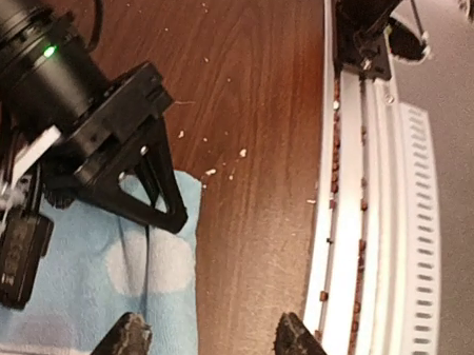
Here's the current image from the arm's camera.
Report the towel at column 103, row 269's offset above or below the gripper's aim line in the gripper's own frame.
Down 0.08 meters
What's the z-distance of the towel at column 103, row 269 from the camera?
0.22 meters
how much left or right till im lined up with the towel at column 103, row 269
Left 0.07 meters
